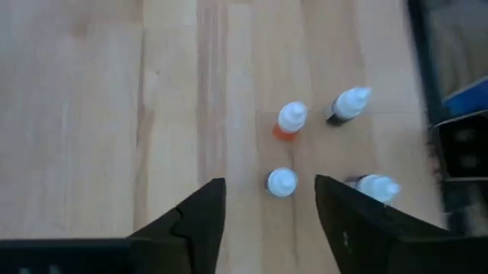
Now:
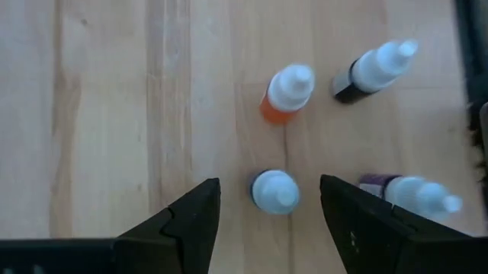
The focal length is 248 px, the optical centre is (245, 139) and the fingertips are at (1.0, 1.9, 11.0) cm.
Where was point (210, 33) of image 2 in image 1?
[240, 78]
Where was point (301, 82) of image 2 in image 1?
[297, 114]
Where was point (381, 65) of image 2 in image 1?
[349, 102]
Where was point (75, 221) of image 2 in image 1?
[150, 202]
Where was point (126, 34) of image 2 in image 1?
[184, 80]
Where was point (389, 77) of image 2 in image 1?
[356, 110]
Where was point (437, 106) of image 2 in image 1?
[404, 127]
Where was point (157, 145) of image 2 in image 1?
[203, 154]
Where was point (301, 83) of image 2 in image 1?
[297, 114]
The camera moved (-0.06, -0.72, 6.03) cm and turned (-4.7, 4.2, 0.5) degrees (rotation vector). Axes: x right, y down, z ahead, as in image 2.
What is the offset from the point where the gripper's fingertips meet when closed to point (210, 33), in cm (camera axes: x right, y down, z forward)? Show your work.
Same point in image 1: (240, 78)
Lens distortion: small
Without the rotation = (240, 78) rotated by (4.7, -4.2, -0.5) degrees = (221, 56)
Disparity in y = 56 - 33 = 23 px
Pixels from centre = 56 - 139 = -83 px
Depth = (focal length * move down - pixels from centre * move ahead) / disparity = (248 * (-0.72) - (-83) * 6.03) / 23 = (-178.56 - (-500.49)) / 23 = 321.93 / 23 = 14.0 cm
Right of the camera = (x - centre x) * depth / focal length = (210 - 245) * 14.0 / 248 = -2.0 cm
Down from the camera = (y - centre y) * depth / focal length = (33 - 139) * 14.0 / 248 = -6.0 cm
Offset = (right, down, depth) - fingertips = (-2.0, -6.0, 14.0) - (1.0, 1.9, 11.0) = (-3.0, -7.9, 3.0) cm
Would closing now pinch that exact spot? no
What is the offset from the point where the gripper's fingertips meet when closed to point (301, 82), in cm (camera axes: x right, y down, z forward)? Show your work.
Same point in image 1: (297, 114)
Lens distortion: small
Without the rotation = (297, 114) rotated by (4.7, -4.2, -0.5) degrees = (278, 93)
Disparity in x = 278 - 301 = -23 px
Pixels from centre = 278 - 245 = 33 px
Depth = (focal length * move right - pixels from centre * move ahead) / disparity = (248 * (-0.06) - 33 * 6.03) / (-23) = (-14.88 - 198.99) / (-23) = -213.87 / (-23) = 9.3 cm
Right of the camera = (x - centre x) * depth / focal length = (301 - 245) * 9.3 / 248 = 2.1 cm
Down from the camera = (y - centre y) * depth / focal length = (82 - 139) * 9.3 / 248 = -2.1 cm
Offset = (right, down, depth) - fingertips = (2.1, -2.1, 9.3) - (1.0, 1.9, 11.0) = (1.1, -4.0, -1.7) cm
Would closing now pinch that exact spot? no
